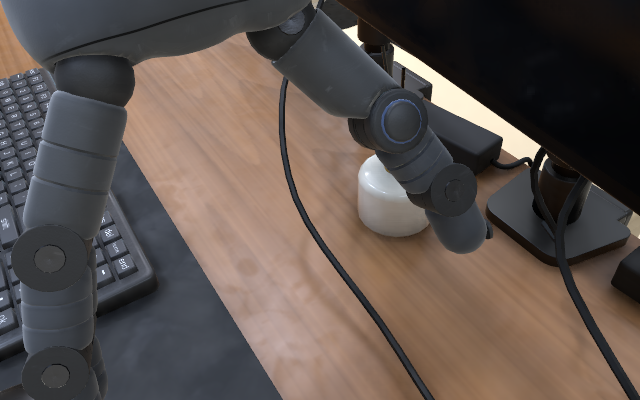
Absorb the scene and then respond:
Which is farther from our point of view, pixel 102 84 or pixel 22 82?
pixel 22 82

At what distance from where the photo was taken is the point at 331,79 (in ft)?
0.715

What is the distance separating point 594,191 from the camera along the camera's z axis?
0.528 m

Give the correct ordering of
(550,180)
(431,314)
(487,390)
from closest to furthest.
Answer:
(487,390)
(431,314)
(550,180)

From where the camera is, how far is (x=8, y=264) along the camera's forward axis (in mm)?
468

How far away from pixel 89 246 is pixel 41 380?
1.87 inches

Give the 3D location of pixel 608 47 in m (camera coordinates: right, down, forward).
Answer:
(0.131, -0.069, 0.253)

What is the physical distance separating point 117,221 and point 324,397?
250 millimetres

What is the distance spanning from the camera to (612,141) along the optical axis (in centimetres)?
26.7

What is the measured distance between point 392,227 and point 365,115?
282 millimetres

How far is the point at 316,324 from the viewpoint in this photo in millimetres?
439

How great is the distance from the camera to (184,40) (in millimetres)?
186

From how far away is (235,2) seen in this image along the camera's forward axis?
0.614 ft

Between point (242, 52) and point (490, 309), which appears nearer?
point (490, 309)

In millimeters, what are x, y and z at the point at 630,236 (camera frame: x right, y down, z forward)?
(279, 33, 498)

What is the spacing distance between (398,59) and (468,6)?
1.093m

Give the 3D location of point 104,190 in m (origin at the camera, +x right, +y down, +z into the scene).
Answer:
(-0.074, -0.003, 0.190)

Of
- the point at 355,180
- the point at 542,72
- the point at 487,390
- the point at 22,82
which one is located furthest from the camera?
the point at 22,82

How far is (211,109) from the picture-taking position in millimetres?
685

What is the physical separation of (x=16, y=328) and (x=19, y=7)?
12.94 inches

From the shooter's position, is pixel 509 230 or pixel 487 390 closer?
pixel 487 390

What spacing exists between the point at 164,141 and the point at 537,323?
436 mm

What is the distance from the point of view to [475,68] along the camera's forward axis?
0.341 m
